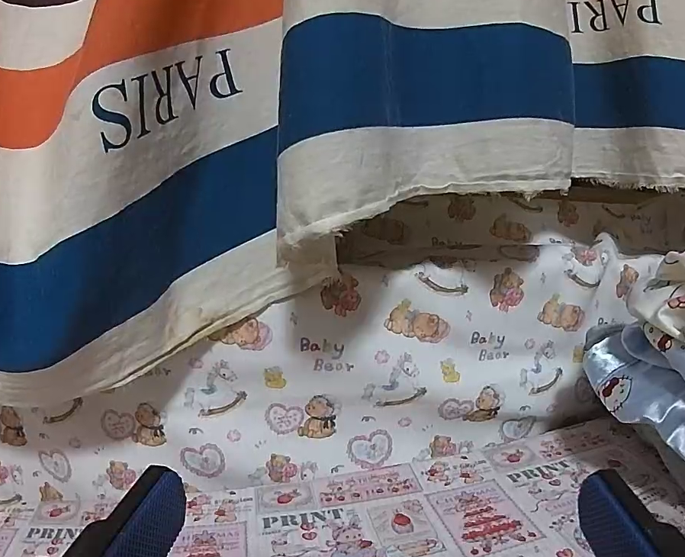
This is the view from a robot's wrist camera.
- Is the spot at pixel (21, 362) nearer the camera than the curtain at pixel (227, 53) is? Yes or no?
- yes
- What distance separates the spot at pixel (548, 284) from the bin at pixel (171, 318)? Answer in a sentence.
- No bin in view, so I can't say.
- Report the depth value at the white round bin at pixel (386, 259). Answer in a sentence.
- I don't see the white round bin anywhere in the frame.
